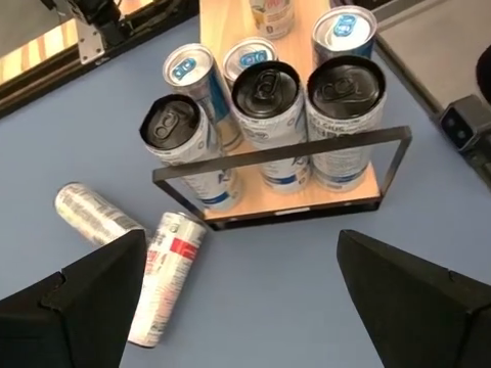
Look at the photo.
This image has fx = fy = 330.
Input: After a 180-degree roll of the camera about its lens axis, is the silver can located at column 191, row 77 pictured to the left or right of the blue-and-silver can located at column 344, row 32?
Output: right
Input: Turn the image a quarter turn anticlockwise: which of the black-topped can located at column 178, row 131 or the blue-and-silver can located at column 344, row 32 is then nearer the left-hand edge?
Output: the blue-and-silver can
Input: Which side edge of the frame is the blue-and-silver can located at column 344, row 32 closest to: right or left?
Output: right
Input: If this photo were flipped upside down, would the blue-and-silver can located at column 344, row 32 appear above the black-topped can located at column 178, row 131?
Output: no
